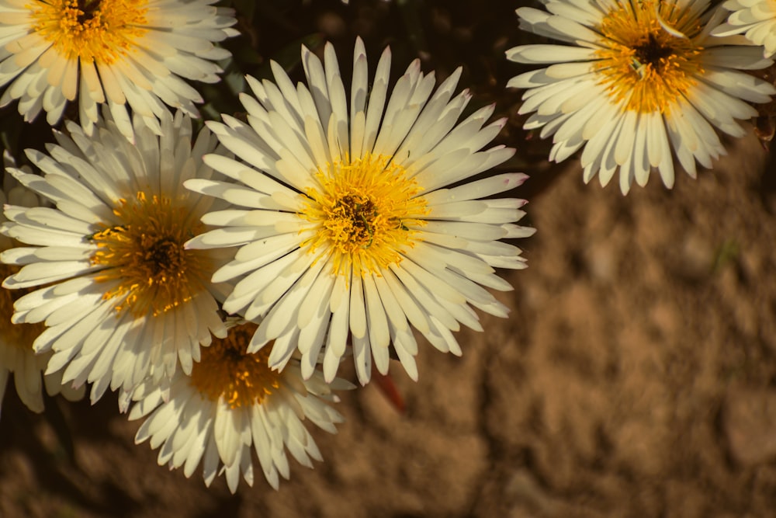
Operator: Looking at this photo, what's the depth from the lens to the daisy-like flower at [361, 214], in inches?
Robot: 5.9 inches
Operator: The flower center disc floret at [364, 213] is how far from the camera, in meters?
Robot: 0.150 meters
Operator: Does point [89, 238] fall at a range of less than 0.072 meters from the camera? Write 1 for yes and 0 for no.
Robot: 0
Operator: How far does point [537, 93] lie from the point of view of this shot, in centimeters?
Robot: 15.0 centimeters
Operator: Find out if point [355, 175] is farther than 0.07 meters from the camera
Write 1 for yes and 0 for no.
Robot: 1
